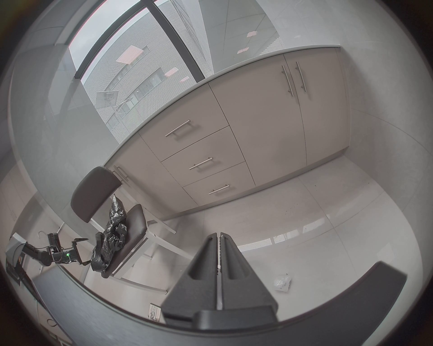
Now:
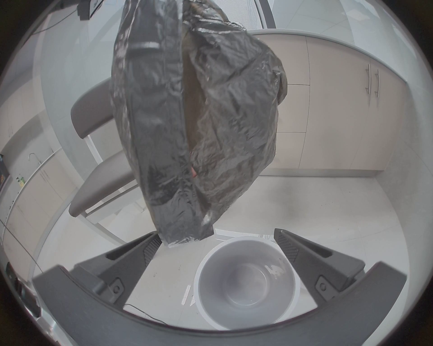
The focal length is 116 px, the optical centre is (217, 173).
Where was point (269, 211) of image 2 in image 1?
[240, 231]
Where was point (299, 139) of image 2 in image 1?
[242, 167]
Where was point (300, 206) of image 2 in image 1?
[266, 218]
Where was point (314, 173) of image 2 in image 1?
[275, 181]
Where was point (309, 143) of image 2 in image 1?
[253, 167]
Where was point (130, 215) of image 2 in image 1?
[143, 264]
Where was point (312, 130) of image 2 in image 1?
[249, 156]
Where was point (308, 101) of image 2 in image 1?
[234, 138]
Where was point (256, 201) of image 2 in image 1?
[229, 226]
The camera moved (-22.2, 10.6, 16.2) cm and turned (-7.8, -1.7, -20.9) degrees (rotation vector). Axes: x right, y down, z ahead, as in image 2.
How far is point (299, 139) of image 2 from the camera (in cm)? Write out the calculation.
In image 1: (242, 167)
Lens distortion: too large to triangulate
Estimated depth: about 49.1 cm
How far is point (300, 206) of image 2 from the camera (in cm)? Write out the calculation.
In image 1: (266, 218)
Lens distortion: too large to triangulate
Estimated depth: about 52.3 cm
